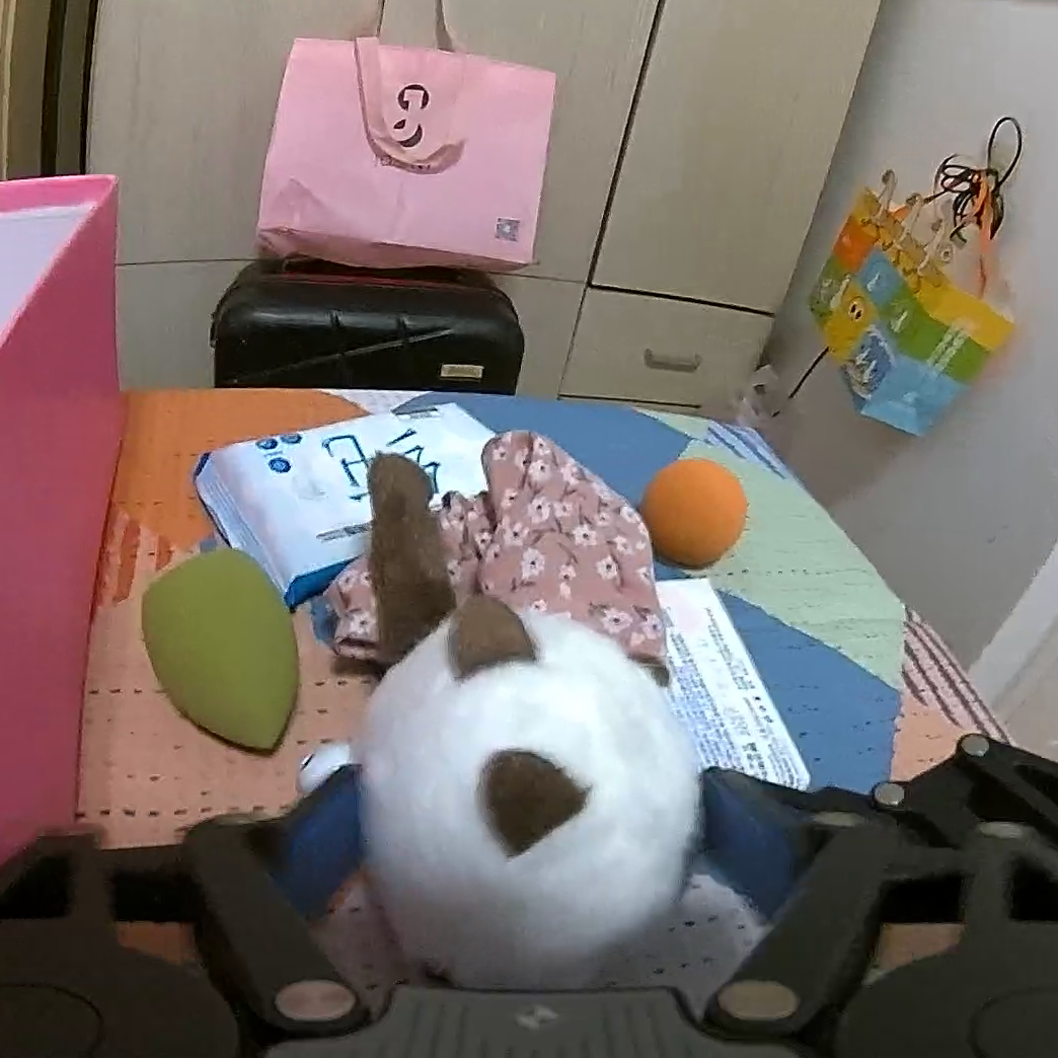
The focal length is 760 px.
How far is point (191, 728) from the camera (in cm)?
18.5
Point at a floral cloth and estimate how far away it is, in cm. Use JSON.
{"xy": [554, 548], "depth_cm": 18.5}
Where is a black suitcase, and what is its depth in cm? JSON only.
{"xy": [362, 325], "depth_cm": 75.0}
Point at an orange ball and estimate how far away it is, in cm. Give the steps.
Pixel: (693, 500)
Opposite edges: (678, 460), (714, 565)
Span in pixels = √((714 - 678)² + (565 - 460)²) = 111 px
True span ≈ 4.2 cm
Distance from the camera = focal length · true span / span in pixels = 760 · 4.2 / 111 = 28.8 cm
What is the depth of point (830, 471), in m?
1.041
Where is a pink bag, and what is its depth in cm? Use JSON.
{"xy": [407, 163], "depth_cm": 72.1}
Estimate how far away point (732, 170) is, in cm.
93.5
